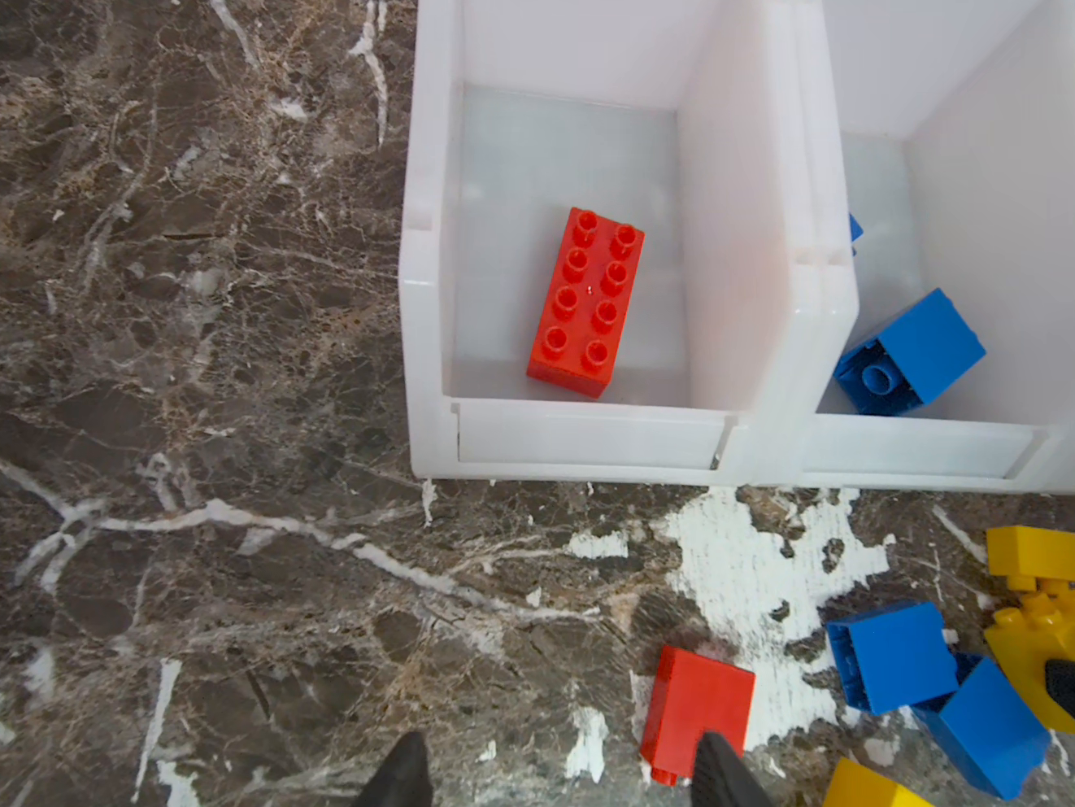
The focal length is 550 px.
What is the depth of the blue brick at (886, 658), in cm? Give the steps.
Actual size: about 4.1 cm
Edge pixels: (839, 671), (945, 643)
Size in pixels = sqrt((945 - 839)^2 + (671 - 643)^2) = 110 px
Depth = focal length * actual size / size in pixels = 550 * 4.1 / 110 = 20.5 cm
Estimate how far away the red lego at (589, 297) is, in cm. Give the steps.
Actual size: about 6.7 cm
Edge pixels: (565, 387), (611, 219)
Size in pixels = sqrt((611 - 565)^2 + (387 - 219)^2) = 174 px
Depth = focal length * actual size / size in pixels = 550 * 6.7 / 174 = 21.2 cm
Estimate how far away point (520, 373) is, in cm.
22.4
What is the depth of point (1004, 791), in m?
0.206
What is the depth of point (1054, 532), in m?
0.231
